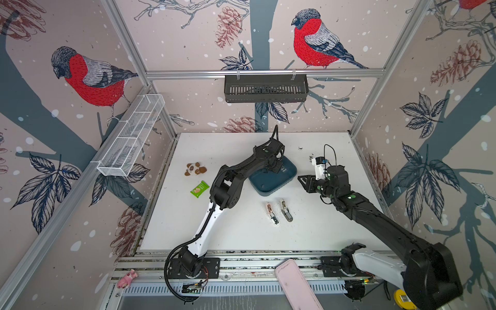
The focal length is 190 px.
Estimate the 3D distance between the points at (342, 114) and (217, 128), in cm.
80.6
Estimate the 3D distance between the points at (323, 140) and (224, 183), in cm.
77.0
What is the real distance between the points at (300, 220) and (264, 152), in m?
0.366
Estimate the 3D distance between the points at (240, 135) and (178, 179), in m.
0.476
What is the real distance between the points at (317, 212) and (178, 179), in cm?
74.0
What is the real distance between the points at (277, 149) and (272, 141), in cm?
4.2
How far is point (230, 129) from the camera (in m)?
1.257
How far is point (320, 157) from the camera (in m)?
0.745
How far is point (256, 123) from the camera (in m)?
1.228
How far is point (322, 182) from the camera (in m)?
0.723
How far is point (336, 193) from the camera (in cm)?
64.1
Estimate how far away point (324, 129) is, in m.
1.264
